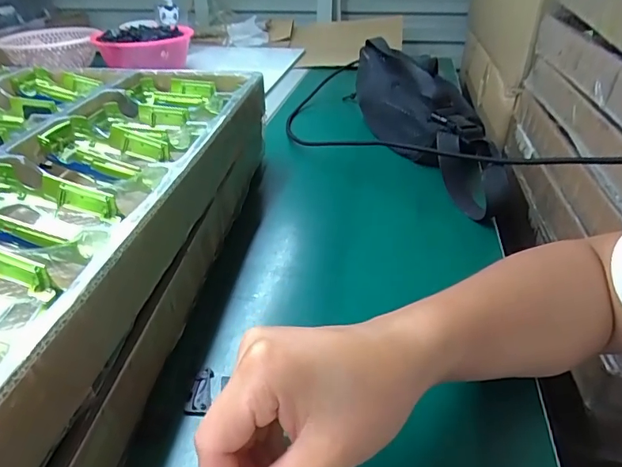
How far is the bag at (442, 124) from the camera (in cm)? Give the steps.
Edges: (359, 55), (508, 185)
Real span ≈ 25.2 cm
Span in pixels = √((508 − 359)² + (185 − 55)²) = 198 px
Focal length ≈ 450 px
Distance from the camera = focal length × real span / span in pixels = 450 × 25.2 / 198 = 57.3 cm
